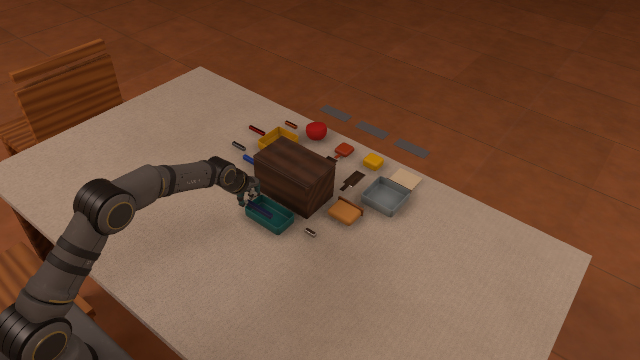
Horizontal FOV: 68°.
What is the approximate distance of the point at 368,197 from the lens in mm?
1554

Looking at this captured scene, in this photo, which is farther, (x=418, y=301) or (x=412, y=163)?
(x=412, y=163)

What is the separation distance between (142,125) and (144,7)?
124.32 inches

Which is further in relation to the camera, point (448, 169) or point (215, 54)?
point (215, 54)

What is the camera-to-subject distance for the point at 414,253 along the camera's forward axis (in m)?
1.391

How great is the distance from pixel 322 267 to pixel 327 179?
0.277 metres

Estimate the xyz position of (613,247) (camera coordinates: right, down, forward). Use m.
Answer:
(1.521, 0.350, 2.477)

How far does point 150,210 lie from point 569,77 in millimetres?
3551

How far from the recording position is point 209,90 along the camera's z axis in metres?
2.000

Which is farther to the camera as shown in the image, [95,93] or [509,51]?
[509,51]

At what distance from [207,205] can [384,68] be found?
262.9cm

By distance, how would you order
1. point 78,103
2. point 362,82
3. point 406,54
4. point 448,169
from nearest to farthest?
point 78,103 → point 448,169 → point 362,82 → point 406,54

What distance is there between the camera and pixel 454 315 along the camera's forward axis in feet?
4.074

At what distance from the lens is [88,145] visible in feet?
5.559

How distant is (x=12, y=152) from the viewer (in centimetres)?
227.1

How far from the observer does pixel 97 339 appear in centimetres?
104.4

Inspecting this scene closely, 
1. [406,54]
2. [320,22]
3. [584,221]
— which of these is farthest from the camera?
[320,22]

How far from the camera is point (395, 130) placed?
3.166 metres

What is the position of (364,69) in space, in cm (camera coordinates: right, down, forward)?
(35.0, -87.0, 376.1)

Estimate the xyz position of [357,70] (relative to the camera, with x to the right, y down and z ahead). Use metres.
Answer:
(0.294, -0.858, 3.745)

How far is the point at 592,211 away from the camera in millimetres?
2671

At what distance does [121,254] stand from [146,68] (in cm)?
262.7

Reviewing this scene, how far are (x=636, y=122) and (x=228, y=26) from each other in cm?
330.1
